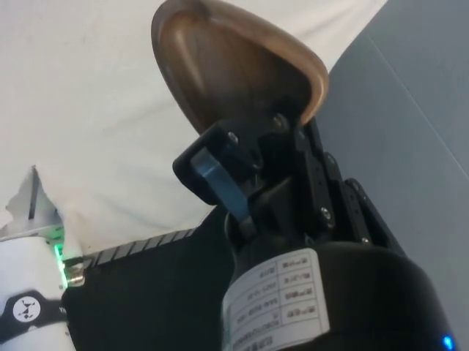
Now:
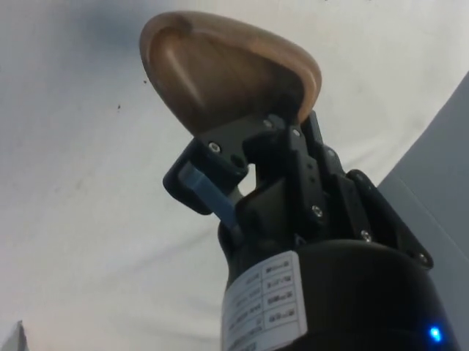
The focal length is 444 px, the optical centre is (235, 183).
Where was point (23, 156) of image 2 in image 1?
[34, 11]
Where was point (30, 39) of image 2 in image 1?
out of view
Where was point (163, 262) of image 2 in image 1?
[156, 116]
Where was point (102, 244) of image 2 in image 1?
[103, 98]
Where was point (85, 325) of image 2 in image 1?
[89, 171]
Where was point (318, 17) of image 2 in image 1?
out of view
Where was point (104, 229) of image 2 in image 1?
[105, 84]
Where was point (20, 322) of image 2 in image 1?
[34, 167]
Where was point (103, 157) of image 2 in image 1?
[103, 13]
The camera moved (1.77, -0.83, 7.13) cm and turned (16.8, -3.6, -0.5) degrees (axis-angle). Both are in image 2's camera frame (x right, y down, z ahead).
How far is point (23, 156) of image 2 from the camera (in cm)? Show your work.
In image 1: (34, 11)
Lens distortion: small
Without the rotation = (34, 11) rotated by (-16.8, 3.6, 0.5) degrees = (79, 150)
Disparity in x = 79 − 23 = 56 px
Pixels from centre = 79 − 235 = -156 px
Depth = (focal length × move right − pixels from centre × move ahead) / disparity = (444 × 1.77 − (-156) × 7.13) / 56 = (785.88 − (-1112.28)) / 56 = 1898.16 / 56 = 33.9 cm
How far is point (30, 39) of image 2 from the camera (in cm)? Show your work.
In image 1: out of view, so can't triangulate
Estimated depth ≈ 27.9 cm
